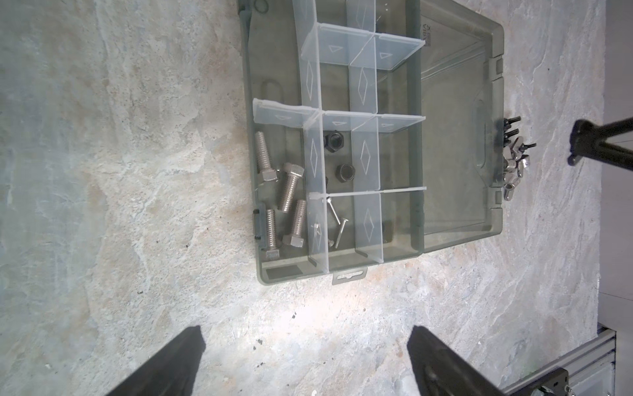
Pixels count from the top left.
Q1. Along the optical axis, what's the offset from the bench at column 137, row 172 to the point at column 567, row 326 (centimetres)?
A1. Approx. 26.5 cm.

Q2. Camera-to-point at column 530, row 321 range (centimetres)?
A2. Approx. 42.7 cm.

Q3. how about the point at column 394, row 181, is it farther than 12 cm from the camera
Yes or no?
A3. Yes.

Q4. Measure the point at column 530, row 321 to the bench at column 137, row 172, straight line. Give it in centimetres.
A4. Approx. 67.1 cm.

Q5. Work out how far the point at column 291, row 360 is from the camera's viewpoint. Give it in centimetres.
A5. Approx. 26.8 cm.

